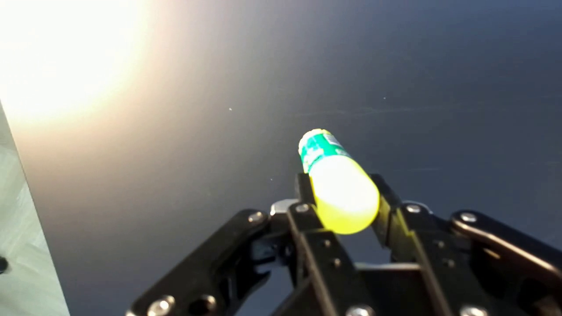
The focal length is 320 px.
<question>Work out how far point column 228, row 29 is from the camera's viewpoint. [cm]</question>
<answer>27.7</answer>
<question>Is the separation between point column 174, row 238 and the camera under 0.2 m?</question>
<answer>nope</answer>
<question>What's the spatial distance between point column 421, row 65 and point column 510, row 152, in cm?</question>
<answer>12.2</answer>
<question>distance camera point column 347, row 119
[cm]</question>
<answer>29.6</answer>
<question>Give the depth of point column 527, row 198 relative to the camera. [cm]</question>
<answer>31.7</answer>
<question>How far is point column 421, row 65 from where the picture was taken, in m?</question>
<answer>0.284</answer>
